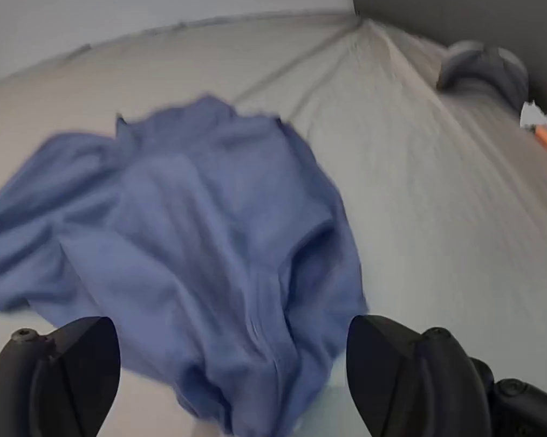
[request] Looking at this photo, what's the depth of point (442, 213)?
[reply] 0.267 meters.
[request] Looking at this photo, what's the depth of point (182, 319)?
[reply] 0.192 meters.
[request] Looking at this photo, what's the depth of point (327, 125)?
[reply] 0.390 meters.
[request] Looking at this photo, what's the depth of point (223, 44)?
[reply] 0.768 meters.
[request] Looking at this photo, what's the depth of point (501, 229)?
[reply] 0.245 meters.
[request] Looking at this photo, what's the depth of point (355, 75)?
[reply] 0.517 meters.
